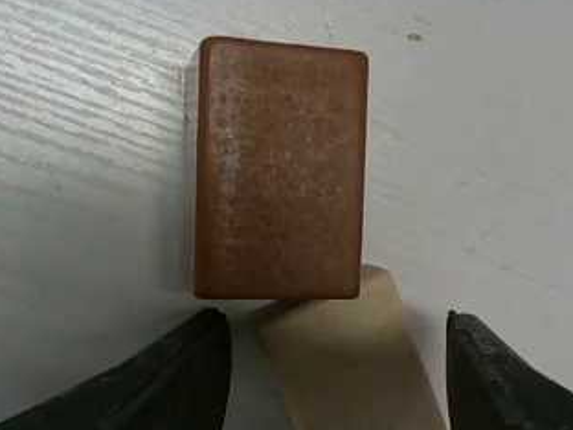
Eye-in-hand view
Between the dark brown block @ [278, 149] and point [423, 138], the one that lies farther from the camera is point [423, 138].
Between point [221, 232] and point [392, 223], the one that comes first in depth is point [221, 232].
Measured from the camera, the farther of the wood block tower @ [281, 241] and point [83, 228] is point [83, 228].
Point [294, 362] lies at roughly 0.139 metres from the camera.
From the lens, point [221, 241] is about 0.122 metres away.
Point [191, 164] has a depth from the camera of 0.136 metres.
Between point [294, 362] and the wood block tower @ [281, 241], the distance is 0.028 metres.
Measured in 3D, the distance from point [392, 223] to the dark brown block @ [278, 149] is 0.045 metres.
